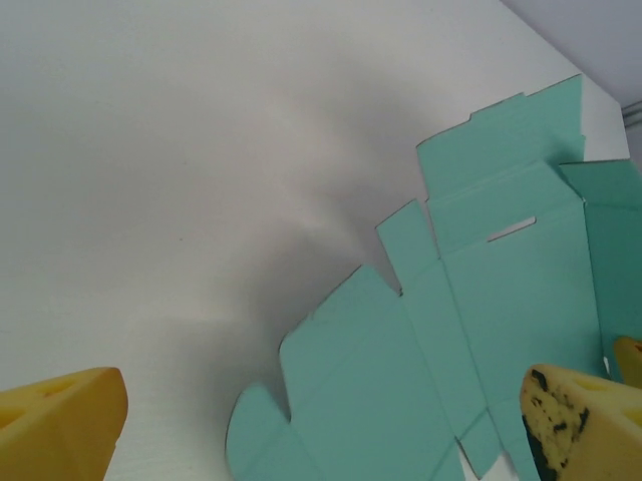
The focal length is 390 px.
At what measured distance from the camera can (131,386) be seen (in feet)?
0.64

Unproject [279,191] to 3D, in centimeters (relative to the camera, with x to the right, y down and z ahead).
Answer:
(-2.6, -3.3, 26.7)

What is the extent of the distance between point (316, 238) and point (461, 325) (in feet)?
0.38

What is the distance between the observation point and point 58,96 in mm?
203

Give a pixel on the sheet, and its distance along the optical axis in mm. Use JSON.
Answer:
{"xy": [482, 331], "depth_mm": 272}

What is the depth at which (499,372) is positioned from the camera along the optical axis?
287 millimetres

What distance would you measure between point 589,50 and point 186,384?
2.447ft

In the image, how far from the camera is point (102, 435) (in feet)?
0.28

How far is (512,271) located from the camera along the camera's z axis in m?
0.26

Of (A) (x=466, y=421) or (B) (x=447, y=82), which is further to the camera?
(B) (x=447, y=82)

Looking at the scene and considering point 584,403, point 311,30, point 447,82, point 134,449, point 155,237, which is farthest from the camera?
point 447,82

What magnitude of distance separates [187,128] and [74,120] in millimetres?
59

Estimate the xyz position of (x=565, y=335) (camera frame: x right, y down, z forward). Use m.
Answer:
(0.174, 0.067, 0.274)

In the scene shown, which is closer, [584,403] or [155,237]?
[584,403]

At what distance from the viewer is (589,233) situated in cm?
24.8

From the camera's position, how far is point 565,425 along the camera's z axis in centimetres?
7.7

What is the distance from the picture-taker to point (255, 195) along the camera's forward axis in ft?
0.84

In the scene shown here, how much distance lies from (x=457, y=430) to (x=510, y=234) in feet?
0.49
